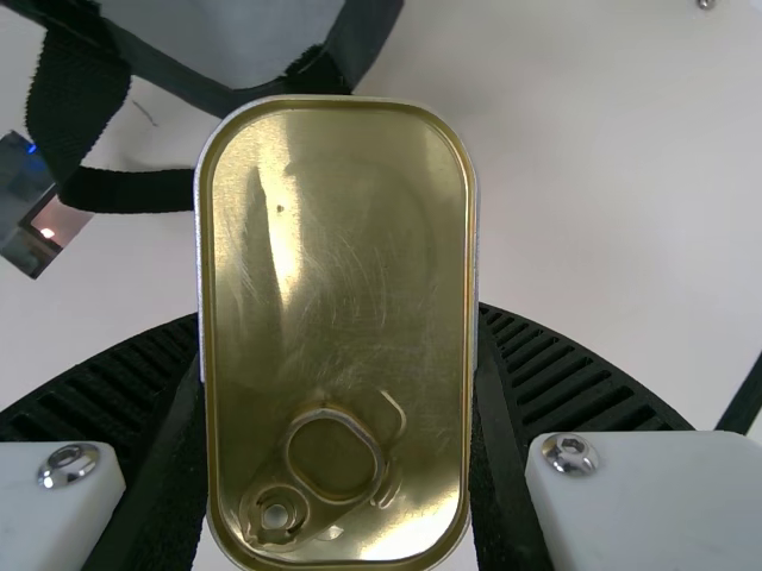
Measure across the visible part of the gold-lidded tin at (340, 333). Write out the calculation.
Physical span ≈ 5.1 cm
Endpoints: (201, 333), (474, 333)
Span in pixels = 474 − 201 = 273 px
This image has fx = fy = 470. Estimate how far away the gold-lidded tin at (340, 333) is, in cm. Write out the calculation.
Depth = focal length × physical span ÷ span in pixels = 470 × 5.1 ÷ 273 = 8.8 cm
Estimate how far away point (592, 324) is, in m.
0.293
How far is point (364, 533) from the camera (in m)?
0.089
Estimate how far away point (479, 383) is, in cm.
8.8
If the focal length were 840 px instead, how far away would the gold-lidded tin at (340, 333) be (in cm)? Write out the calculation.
Depth = focal length × physical span ÷ span in pixels = 840 × 5.1 ÷ 273 = 15.7 cm
